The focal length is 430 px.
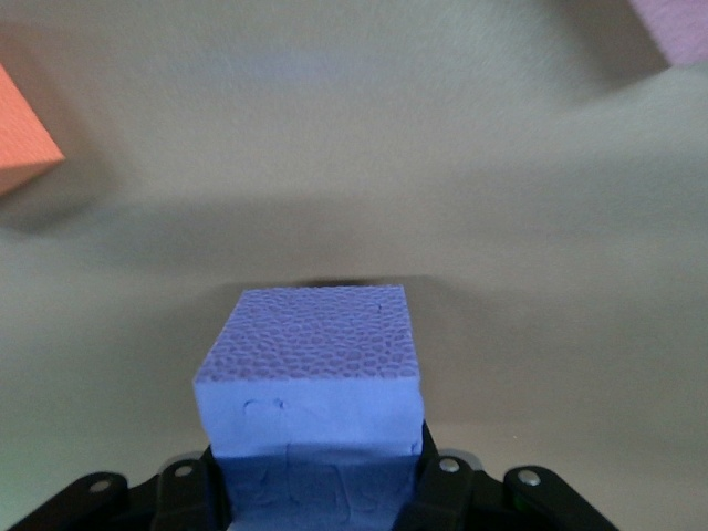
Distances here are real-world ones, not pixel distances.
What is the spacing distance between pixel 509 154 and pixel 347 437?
0.395ft

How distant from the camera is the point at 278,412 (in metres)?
0.10

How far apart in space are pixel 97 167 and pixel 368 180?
0.11m

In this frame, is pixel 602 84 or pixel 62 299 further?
pixel 62 299

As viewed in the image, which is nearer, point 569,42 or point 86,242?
point 569,42

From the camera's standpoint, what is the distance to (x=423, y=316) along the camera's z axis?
0.19 metres

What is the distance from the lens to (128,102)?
0.17m

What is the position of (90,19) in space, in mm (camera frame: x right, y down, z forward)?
(-100, -93, 159)

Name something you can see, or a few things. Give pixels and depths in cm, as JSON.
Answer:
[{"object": "purple block", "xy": [310, 365], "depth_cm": 10.8}]

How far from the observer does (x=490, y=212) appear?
17.3cm

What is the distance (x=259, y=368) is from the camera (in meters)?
0.11

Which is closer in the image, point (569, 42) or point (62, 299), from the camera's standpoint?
point (569, 42)

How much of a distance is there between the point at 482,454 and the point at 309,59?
19.4 centimetres

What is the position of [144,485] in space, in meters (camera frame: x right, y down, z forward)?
(-0.057, 0.058, 0.113)

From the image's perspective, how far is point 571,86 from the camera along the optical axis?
15.5 centimetres

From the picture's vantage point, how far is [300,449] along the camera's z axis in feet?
0.36

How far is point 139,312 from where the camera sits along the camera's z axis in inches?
7.81

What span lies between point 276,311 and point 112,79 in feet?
0.38
